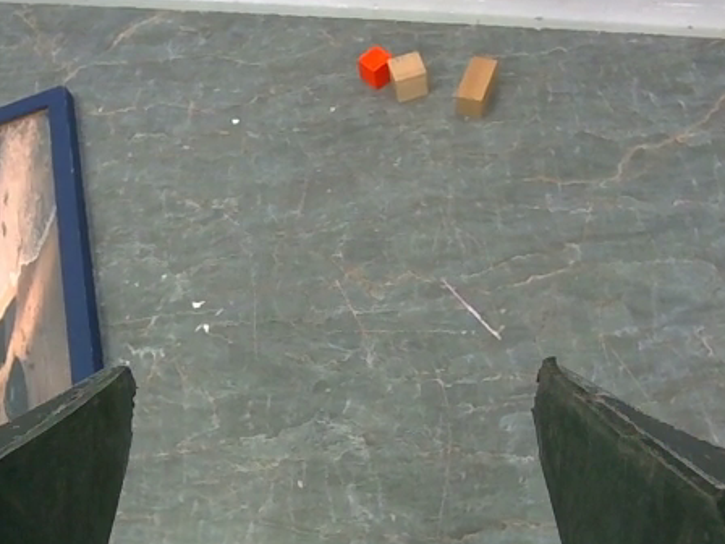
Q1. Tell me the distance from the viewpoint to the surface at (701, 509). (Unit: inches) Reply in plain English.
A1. Estimated at 3.2 in.

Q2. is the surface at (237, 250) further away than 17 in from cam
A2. Yes.

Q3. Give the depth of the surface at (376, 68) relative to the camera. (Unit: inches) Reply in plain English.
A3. It's roughly 26.3 in from the lens.

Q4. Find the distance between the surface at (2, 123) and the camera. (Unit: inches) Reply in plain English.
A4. It's 29.0 in away.

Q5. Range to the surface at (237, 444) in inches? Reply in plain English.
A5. Roughly 20.9 in.

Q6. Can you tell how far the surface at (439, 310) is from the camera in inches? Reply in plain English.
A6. About 22.1 in.

